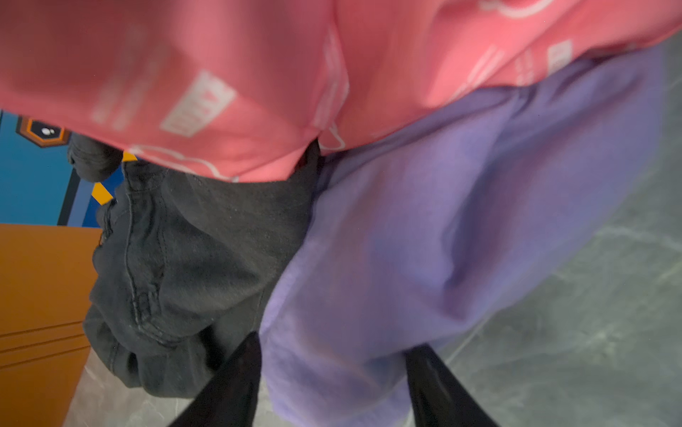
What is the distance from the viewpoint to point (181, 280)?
17.7cm

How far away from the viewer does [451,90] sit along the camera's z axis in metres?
0.08

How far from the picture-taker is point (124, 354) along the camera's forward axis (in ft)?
0.68

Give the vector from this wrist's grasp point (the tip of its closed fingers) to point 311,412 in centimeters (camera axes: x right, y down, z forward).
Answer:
(-0.9, 3.5, 1.2)

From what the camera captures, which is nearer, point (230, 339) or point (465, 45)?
point (465, 45)

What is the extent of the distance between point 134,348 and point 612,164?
0.28 meters

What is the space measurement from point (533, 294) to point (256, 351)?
0.12 m

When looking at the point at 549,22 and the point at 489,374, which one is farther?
the point at 489,374

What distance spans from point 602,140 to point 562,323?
0.07 m

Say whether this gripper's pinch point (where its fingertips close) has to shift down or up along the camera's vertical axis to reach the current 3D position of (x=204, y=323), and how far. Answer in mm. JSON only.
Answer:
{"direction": "down", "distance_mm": 34}

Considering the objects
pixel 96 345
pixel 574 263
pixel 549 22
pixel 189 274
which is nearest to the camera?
pixel 549 22

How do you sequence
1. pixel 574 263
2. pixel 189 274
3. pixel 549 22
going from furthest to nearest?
pixel 189 274 → pixel 574 263 → pixel 549 22

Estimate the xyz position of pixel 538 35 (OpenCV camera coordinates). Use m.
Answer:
(0.062, -0.048, 0.072)

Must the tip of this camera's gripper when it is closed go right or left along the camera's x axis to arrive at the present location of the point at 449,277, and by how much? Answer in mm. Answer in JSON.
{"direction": "right", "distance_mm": 44}

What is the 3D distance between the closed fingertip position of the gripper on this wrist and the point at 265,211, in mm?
63

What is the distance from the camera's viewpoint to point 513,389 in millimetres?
104

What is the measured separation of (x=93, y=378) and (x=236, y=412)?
56.0 cm

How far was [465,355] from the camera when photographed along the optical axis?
0.379 ft

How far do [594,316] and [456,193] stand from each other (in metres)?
0.07

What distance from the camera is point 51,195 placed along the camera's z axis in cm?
33.2

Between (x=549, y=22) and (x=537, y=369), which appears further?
(x=537, y=369)

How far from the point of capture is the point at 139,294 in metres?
0.19

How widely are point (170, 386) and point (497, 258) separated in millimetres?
273

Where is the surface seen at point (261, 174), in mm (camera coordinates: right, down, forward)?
(-27, -11, 88)

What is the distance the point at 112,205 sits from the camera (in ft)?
0.93

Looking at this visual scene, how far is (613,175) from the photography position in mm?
79

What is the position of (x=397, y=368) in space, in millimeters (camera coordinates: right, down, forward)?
(25, 59, 94)
